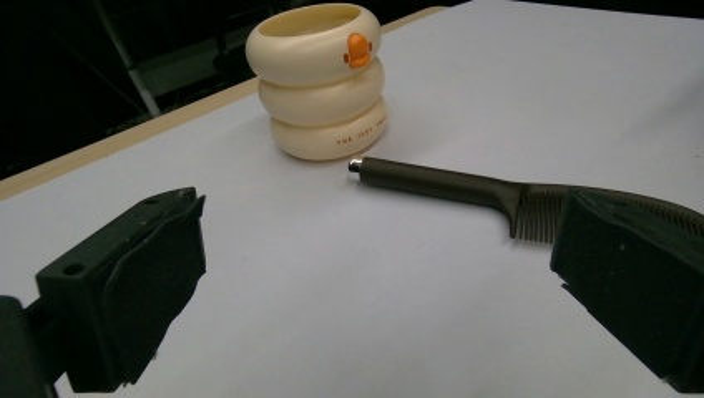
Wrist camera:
Prompt: Which sits closer to the camera, the spot at pixel (x=703, y=228) or the spot at pixel (x=636, y=169), in this frame?
A: the spot at pixel (x=636, y=169)
B: the spot at pixel (x=703, y=228)
Response: B: the spot at pixel (x=703, y=228)

Prompt: Estimate the distance that separates the spot at pixel (x=703, y=228) and the spot at pixel (x=210, y=216).
A: 12 inches
B: 8 inches
C: 18 inches
D: 29 inches
Response: A: 12 inches

Prompt: Please report the distance between the lens and the spot at pixel (x=208, y=53).
A: 14 inches
B: 23 inches
C: 38 inches
D: 62 inches
Response: D: 62 inches

Prompt: Give me the range from the camera to the spot at pixel (x=238, y=163).
A: 12 inches
B: 25 inches
C: 53 inches
Response: A: 12 inches

Prompt: Is the spot at pixel (x=485, y=133) further back in the scene than the spot at pixel (x=643, y=244)?
A: Yes
B: No
Response: A: Yes

Prompt: Depth reading at the spot at pixel (x=210, y=216)?
A: 17 inches
B: 10 inches
Response: B: 10 inches

